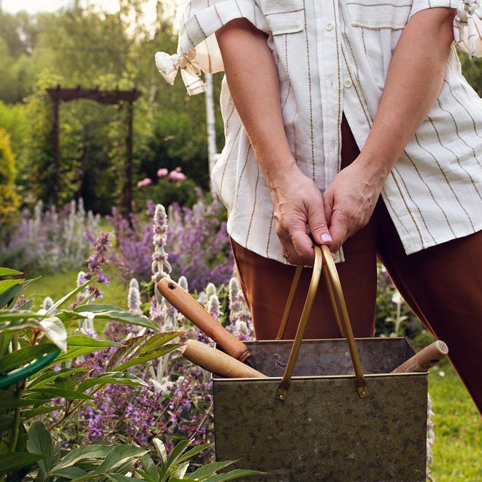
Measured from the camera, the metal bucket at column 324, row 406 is 55 inches away.
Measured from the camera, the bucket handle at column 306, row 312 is 55 inches away.
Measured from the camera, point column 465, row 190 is 62 inches away.
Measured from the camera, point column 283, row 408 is 55 inches away.
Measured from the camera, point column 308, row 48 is 62 inches away.
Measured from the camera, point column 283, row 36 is 62 inches away.
